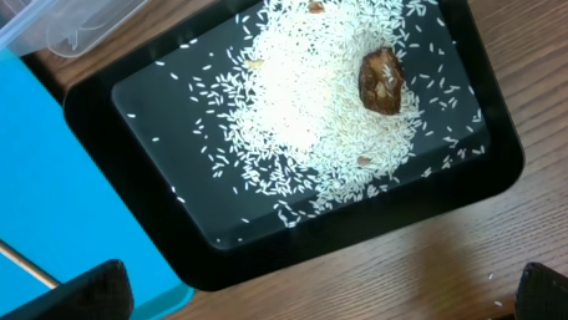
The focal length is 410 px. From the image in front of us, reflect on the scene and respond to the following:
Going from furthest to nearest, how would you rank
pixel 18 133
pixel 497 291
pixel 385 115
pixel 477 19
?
pixel 18 133, pixel 497 291, pixel 385 115, pixel 477 19

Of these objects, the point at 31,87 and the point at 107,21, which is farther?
the point at 31,87

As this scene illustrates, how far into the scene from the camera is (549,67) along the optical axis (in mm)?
249

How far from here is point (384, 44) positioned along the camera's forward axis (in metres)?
0.262

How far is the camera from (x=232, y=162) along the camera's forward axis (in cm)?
32.6

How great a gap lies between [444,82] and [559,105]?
0.267 ft

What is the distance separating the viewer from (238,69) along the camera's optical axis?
292 mm

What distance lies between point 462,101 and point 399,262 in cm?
14.7

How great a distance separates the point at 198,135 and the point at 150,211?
0.071 m

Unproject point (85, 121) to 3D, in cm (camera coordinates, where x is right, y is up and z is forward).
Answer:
(-14.3, 2.8, 30.5)

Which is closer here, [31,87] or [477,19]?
[477,19]

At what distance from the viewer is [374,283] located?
35.3cm

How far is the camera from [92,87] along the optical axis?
304mm

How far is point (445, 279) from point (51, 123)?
351 millimetres

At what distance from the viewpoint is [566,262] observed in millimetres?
306

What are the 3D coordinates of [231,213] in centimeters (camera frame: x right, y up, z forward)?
(-4.3, -4.4, 34.8)

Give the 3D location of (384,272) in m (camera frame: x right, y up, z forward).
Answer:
(0.087, -0.096, 0.345)

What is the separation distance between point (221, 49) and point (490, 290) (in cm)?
29.3

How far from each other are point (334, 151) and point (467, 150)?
3.83 inches

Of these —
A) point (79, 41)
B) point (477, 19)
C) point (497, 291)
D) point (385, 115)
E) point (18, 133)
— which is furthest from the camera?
point (18, 133)

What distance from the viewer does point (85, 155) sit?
1.152ft

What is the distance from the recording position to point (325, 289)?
0.366m

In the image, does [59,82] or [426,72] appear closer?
[426,72]
